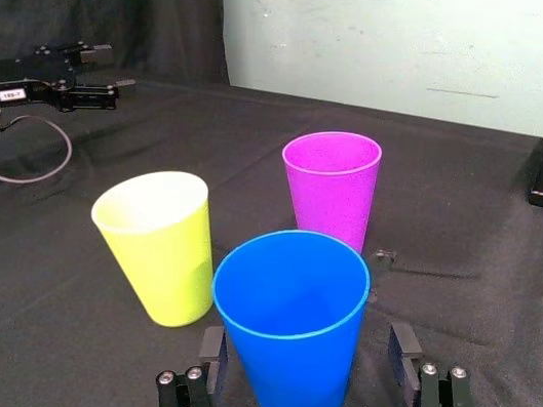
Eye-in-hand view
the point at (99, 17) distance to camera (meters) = 0.826
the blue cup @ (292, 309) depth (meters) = 0.213
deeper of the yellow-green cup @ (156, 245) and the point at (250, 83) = point at (250, 83)
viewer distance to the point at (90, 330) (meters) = 0.256
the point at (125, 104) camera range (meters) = 0.663
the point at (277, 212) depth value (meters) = 0.353
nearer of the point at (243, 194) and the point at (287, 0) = point at (243, 194)
